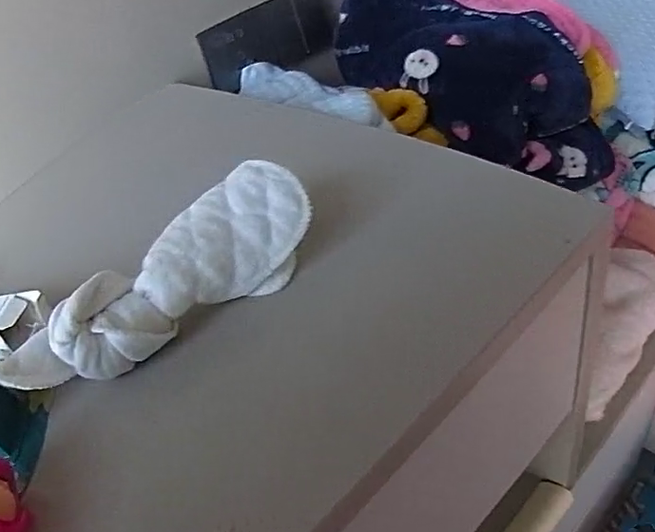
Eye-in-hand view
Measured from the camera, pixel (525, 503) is 48.4cm away.
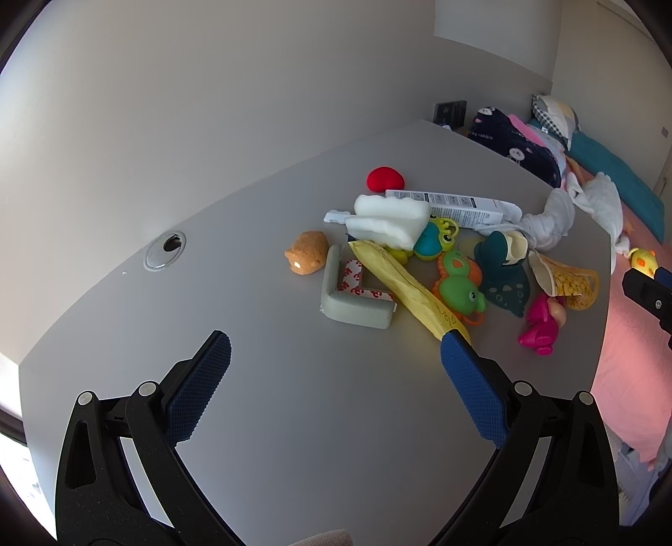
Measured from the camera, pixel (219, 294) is 23.4cm away.
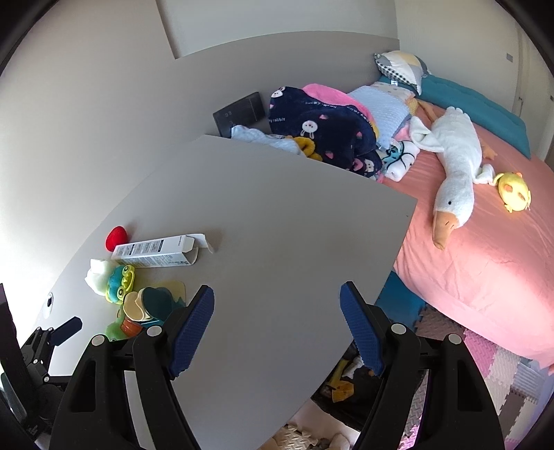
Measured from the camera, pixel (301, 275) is 21.6cm away.
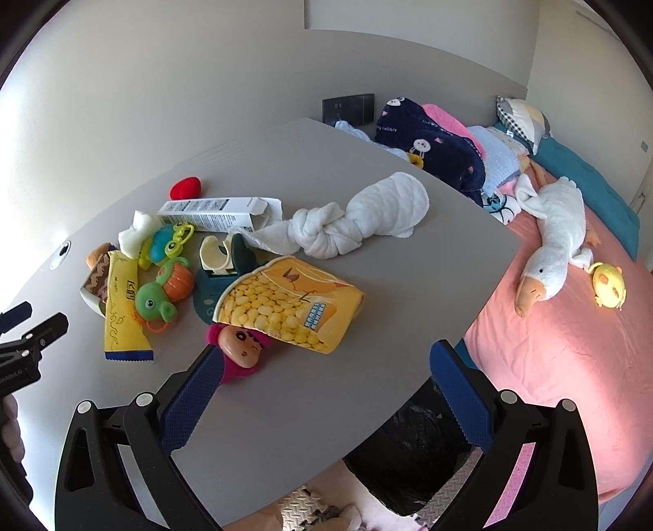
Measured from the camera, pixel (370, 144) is 39.9cm away.
